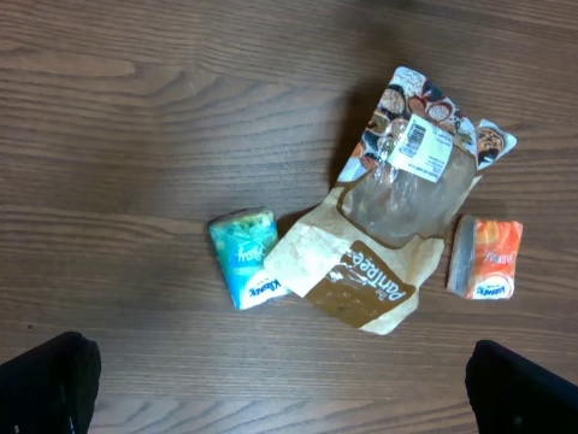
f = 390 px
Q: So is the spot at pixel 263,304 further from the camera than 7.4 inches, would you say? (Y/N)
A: Y.
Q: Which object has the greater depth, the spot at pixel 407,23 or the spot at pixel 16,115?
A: I think the spot at pixel 407,23.
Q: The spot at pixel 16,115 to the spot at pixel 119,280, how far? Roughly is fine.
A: Roughly 6 inches.
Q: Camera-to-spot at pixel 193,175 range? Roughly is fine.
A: About 13 inches from the camera.
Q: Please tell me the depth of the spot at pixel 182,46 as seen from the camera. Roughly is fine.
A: Close to 12 inches.
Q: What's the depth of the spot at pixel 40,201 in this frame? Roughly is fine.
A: About 12 inches from the camera.
